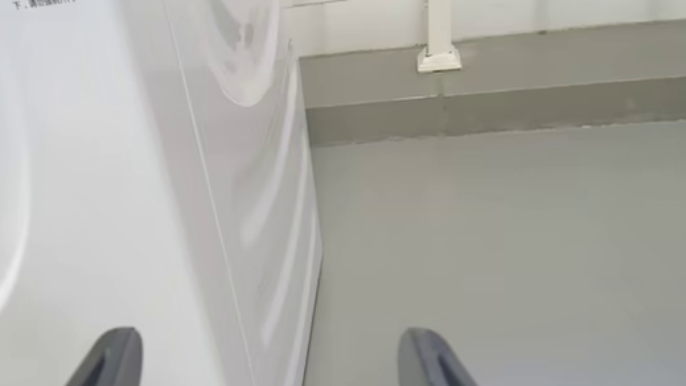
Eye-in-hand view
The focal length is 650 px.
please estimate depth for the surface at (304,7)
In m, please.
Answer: 1.117
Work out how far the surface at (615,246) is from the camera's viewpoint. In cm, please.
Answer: 79.3
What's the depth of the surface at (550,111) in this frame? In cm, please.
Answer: 104.9
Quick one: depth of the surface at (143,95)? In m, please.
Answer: 0.286
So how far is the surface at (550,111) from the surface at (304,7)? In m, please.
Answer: 0.421
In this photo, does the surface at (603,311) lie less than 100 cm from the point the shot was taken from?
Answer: Yes
